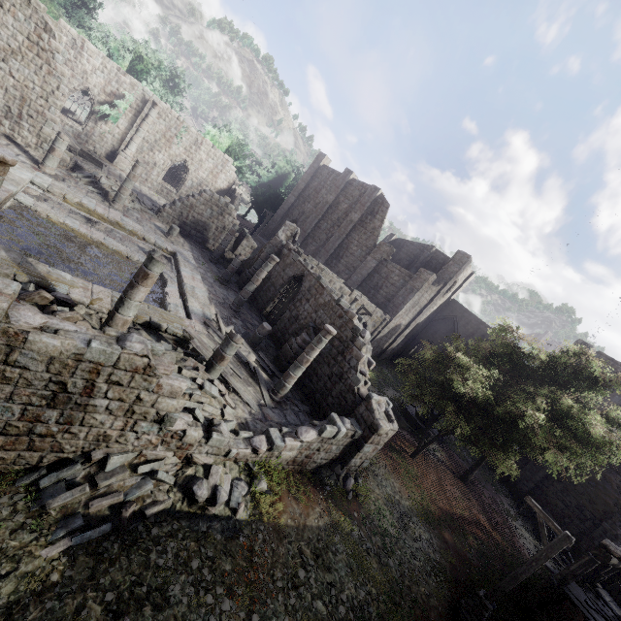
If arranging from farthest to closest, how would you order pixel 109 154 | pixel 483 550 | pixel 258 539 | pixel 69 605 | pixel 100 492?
pixel 109 154
pixel 483 550
pixel 258 539
pixel 100 492
pixel 69 605

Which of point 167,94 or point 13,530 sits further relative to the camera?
point 167,94

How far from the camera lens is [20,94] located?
16.8 m

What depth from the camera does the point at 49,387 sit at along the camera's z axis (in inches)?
229

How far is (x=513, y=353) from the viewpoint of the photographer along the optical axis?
1898 cm

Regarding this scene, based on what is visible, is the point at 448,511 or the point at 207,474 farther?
the point at 448,511

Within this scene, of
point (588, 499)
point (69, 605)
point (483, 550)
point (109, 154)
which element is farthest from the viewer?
point (109, 154)

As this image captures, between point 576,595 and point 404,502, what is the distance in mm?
7349

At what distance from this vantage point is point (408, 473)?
1714 centimetres

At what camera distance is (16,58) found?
16047 mm

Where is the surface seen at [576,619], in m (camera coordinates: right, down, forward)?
(13.64, 15.83, 15.91)

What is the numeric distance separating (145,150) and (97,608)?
1269 inches

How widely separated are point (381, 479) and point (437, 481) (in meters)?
5.79

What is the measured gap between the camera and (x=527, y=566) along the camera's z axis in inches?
403

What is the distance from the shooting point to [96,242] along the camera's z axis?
14688 millimetres

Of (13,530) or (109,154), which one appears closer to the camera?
(13,530)

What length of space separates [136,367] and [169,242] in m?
16.5

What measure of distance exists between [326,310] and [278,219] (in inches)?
966

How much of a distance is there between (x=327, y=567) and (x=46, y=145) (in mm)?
25354

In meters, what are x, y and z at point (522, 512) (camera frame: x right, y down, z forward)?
(15.46, 14.75, 22.64)

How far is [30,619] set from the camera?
503 centimetres

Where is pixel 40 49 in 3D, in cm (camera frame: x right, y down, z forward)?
(-1414, -1363, 1625)

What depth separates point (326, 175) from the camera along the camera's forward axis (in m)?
36.2
